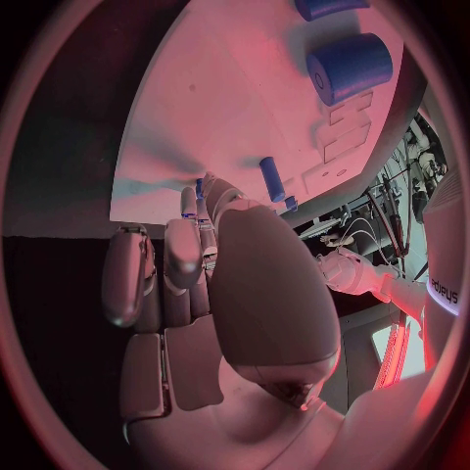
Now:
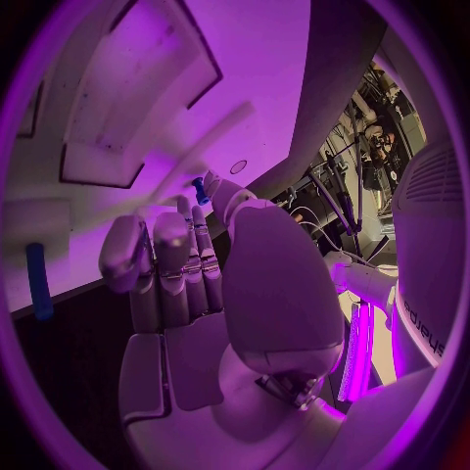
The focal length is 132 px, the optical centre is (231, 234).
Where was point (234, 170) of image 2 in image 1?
[337, 175]
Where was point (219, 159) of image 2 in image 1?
[338, 167]
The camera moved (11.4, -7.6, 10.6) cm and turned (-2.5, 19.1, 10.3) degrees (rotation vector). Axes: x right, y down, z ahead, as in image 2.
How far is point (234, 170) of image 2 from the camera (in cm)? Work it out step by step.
In image 1: (337, 175)
Lens distortion: too large to triangulate
Estimated depth ≈ 15.2 cm
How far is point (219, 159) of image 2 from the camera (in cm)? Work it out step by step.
In image 1: (338, 167)
Lens distortion: too large to triangulate
Estimated depth ≈ 11.4 cm
